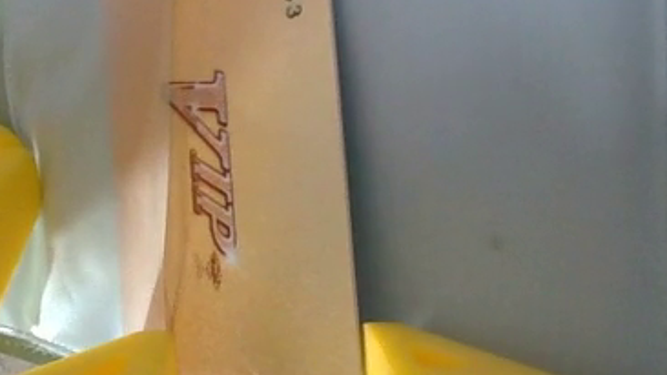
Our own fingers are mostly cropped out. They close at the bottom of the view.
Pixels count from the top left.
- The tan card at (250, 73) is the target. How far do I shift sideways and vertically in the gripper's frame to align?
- left 0.3 cm; up 2.9 cm
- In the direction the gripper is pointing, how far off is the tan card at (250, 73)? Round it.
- 1 inch
